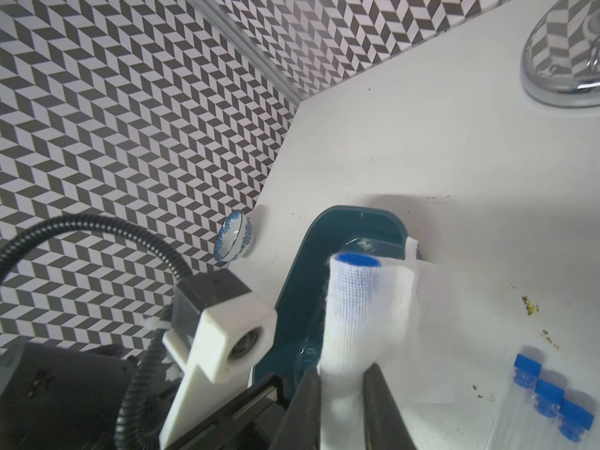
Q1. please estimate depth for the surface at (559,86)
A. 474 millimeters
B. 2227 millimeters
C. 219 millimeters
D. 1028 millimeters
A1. C

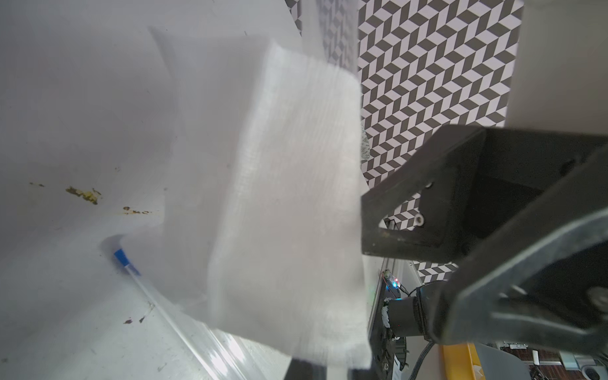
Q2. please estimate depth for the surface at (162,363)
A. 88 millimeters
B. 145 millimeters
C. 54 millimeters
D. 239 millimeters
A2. B

